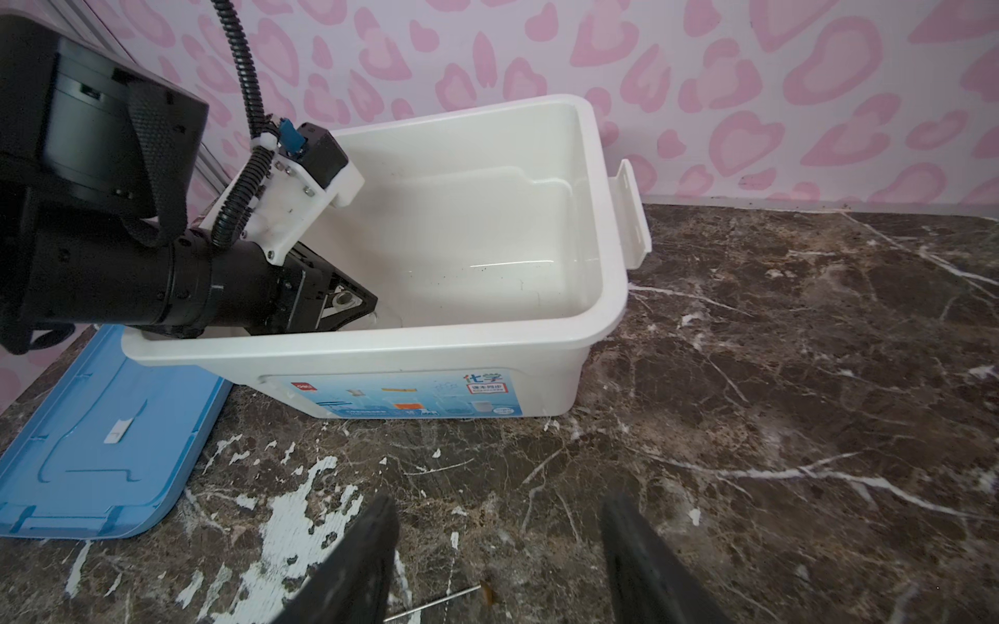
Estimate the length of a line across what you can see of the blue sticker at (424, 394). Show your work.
Real span ≈ 17.7 cm
Edges: (306, 397), (514, 392)
Span in the image = √((514 - 306)² + (397 - 392)²) = 208 px
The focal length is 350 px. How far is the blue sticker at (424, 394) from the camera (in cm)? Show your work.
Depth = focal length · real span / span in the image = 350 · 17.7 / 208 = 29.8 cm
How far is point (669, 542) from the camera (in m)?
0.261
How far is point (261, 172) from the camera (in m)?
0.215
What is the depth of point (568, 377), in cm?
24.6
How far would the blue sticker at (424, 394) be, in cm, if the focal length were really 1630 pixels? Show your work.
Depth = focal length · real span / span in the image = 1630 · 17.7 / 208 = 138.7 cm
